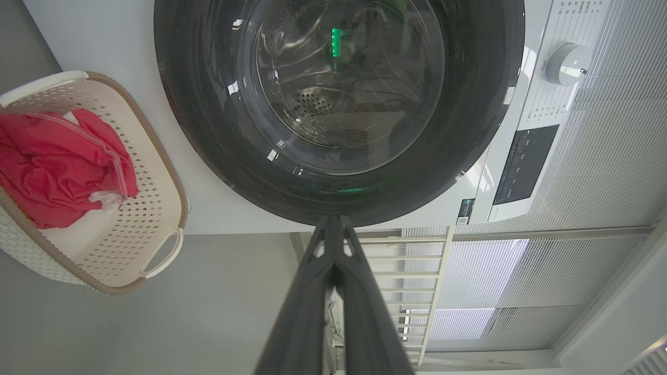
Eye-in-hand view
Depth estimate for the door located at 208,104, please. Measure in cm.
36.9 centimeters
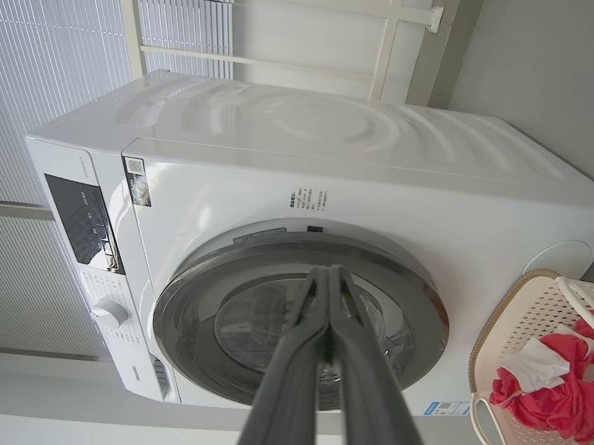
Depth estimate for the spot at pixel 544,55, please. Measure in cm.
62.3 centimeters
